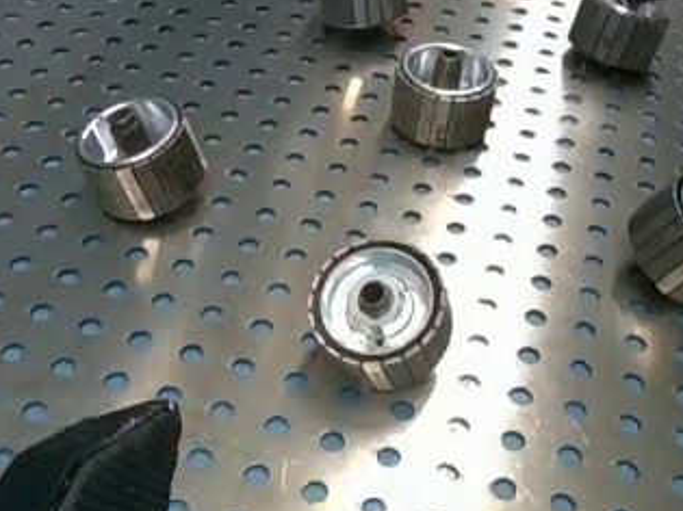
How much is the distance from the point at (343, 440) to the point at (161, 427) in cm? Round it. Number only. 12
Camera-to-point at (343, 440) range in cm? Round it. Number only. 22
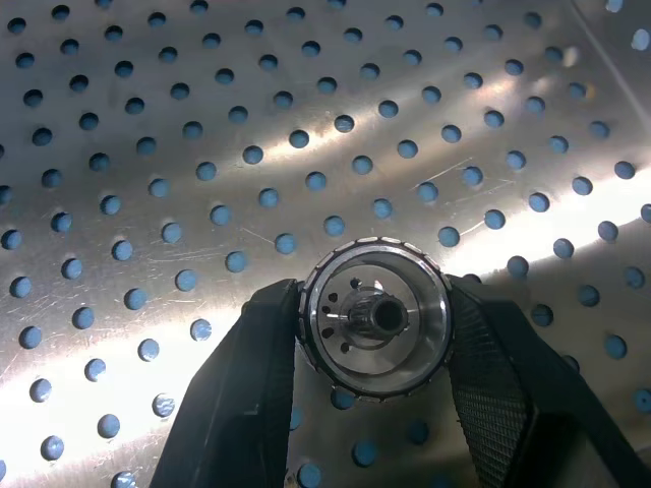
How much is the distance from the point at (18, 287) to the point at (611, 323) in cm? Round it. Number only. 19
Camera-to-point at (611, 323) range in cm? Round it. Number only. 13
